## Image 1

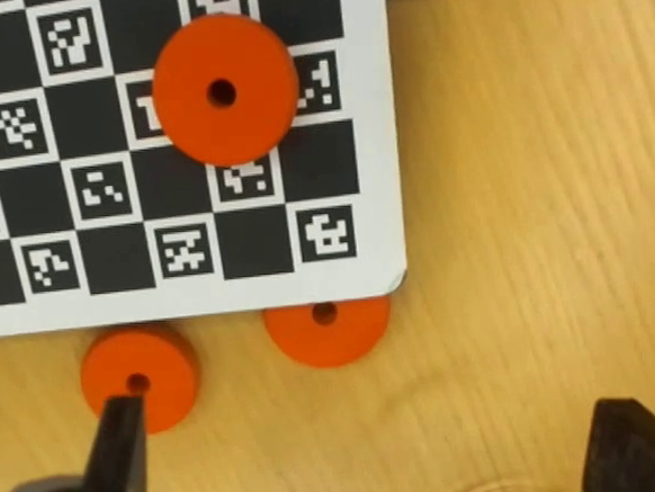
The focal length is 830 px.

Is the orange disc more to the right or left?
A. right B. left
B

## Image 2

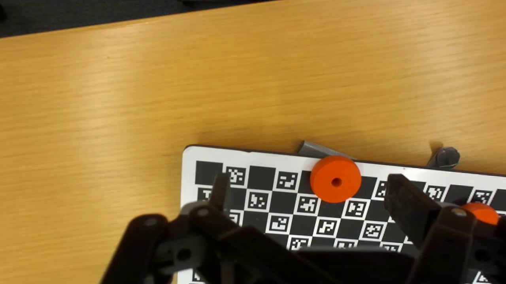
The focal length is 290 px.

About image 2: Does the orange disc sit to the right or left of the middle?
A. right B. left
A

